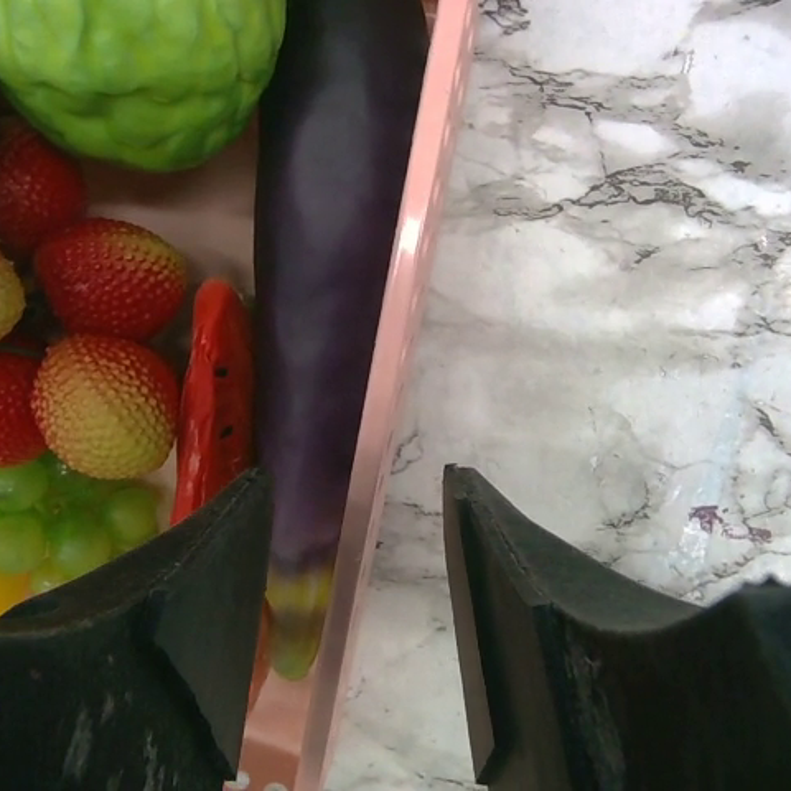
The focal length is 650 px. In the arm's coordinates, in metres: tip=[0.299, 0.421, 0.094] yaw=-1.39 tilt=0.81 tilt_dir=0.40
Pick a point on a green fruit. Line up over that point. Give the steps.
Green fruit: at (119, 65)
Spot straight below the gripper: (360, 484)
Gap right in the picture: about -0.042 m
Gap up in the picture: about 0.089 m
Picture right, in the arm's axes = (cos(yaw), sin(yaw)) = (cos(-1.39), sin(-1.39)) = (0.180, -0.984)
Picture up, in the arm's axes = (-sin(yaw), cos(yaw)) = (0.984, 0.180)
Move = gap right * picture right + gap up * picture up = -0.042 * (0.180, -0.984) + 0.089 * (0.984, 0.180) = (0.080, 0.057) m
New position = tip + move = (0.299, 0.421) + (0.080, 0.057) = (0.379, 0.478) m
Distance to move = sqrt(0.080^2 + 0.057^2) = 0.098 m
Already lined up (within 0.02 m)? 0.098 >= 0.02, so no
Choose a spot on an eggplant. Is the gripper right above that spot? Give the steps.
Eggplant: at (323, 248)
Spot straight below the gripper: (360, 484)
Gap right in the picture: about -0.015 m
Gap up in the picture: about 0.058 m
Picture right, in the arm's axes = (cos(yaw), sin(yaw)) = (cos(-1.39), sin(-1.39)) = (0.180, -0.984)
Picture up, in the arm's axes = (-sin(yaw), cos(yaw)) = (0.984, 0.180)
Move = gap right * picture right + gap up * picture up = -0.015 * (0.180, -0.984) + 0.058 * (0.984, 0.180) = (0.054, 0.025) m
New position = tip + move = (0.299, 0.421) + (0.054, 0.025) = (0.353, 0.446) m
Distance to move = sqrt(0.054^2 + 0.025^2) = 0.060 m
Lined up (within 0.02 m)? 0.060 >= 0.02, so no
